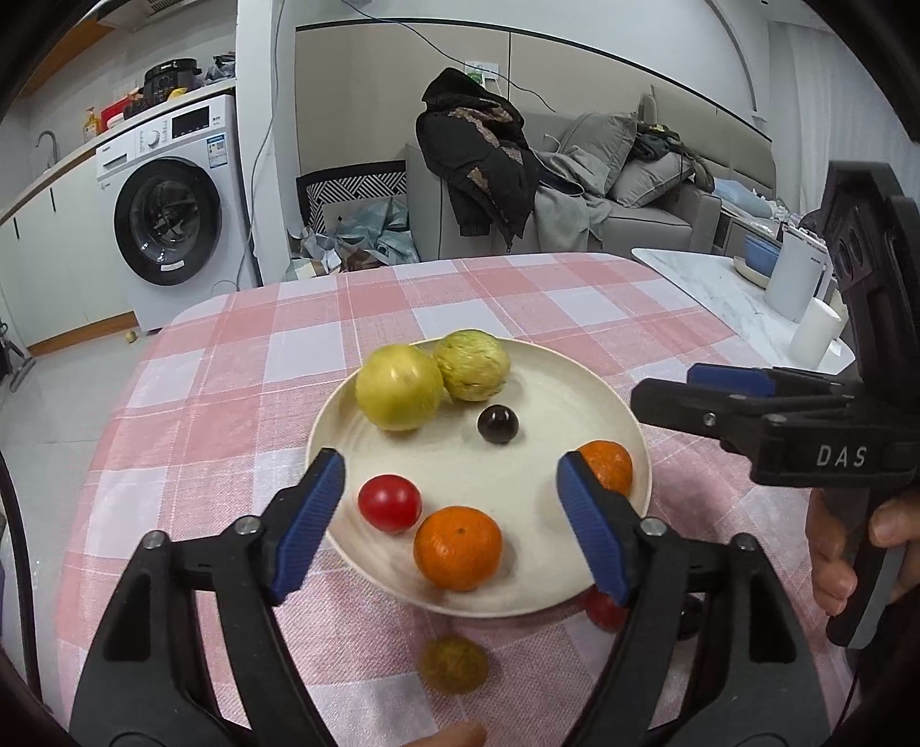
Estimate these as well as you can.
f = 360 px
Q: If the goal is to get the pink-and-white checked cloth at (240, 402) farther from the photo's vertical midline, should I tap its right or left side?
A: right
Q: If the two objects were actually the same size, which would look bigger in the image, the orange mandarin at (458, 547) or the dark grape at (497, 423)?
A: the orange mandarin
